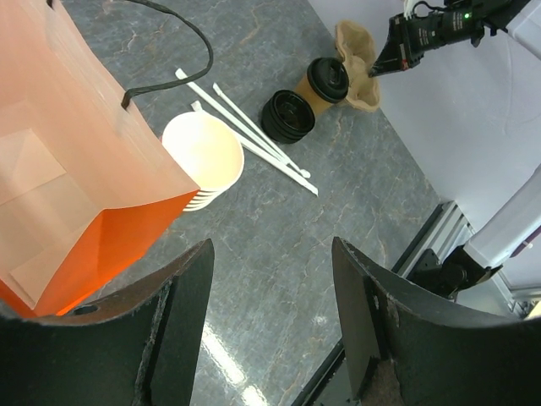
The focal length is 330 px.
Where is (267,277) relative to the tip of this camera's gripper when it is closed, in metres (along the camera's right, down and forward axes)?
(-0.010, 0.093, 0.360)

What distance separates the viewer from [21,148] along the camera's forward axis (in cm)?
39.1

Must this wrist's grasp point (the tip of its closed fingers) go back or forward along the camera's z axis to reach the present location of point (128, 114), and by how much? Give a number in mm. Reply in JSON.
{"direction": "forward", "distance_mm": 57}

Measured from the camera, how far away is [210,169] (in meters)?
0.336

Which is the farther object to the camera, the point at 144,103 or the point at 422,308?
the point at 144,103

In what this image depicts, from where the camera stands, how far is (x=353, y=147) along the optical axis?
721 millimetres

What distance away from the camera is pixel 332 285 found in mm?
569

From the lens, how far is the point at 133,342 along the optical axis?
6.8 centimetres

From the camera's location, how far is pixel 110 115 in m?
0.225

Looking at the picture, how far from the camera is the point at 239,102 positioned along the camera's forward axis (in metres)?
0.592

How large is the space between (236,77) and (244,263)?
341mm

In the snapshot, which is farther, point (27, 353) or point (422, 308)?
point (422, 308)

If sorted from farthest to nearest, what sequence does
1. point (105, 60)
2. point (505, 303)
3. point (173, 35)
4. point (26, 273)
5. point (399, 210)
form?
point (505, 303)
point (399, 210)
point (173, 35)
point (105, 60)
point (26, 273)

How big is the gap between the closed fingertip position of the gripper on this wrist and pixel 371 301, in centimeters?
6.7

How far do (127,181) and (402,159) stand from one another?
0.692m

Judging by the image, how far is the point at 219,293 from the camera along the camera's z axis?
461 mm

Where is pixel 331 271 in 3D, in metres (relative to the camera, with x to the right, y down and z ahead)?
(0.098, 0.116, 0.578)

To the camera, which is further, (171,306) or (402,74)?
(402,74)

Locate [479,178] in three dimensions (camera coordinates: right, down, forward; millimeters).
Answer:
(495, -64, 797)

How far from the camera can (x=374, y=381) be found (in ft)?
0.282

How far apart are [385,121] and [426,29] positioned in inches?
10.13

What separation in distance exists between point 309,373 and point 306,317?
8.0 centimetres

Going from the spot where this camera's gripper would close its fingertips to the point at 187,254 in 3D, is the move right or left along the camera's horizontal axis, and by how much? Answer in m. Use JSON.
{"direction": "left", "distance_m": 0.031}

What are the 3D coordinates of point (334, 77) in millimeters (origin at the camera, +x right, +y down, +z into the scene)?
(105, -226, 588)

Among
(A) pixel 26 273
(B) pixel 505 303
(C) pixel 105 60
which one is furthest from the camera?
(B) pixel 505 303

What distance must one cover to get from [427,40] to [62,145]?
60.8 centimetres

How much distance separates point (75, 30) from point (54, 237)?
270 mm
